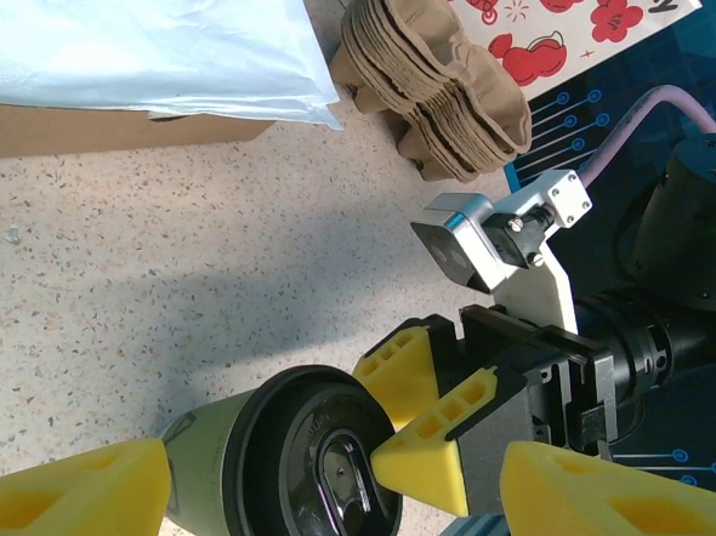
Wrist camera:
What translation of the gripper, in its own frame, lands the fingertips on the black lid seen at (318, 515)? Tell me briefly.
0.006 meters left, 0.082 meters down and 0.050 meters forward in the hand's frame.
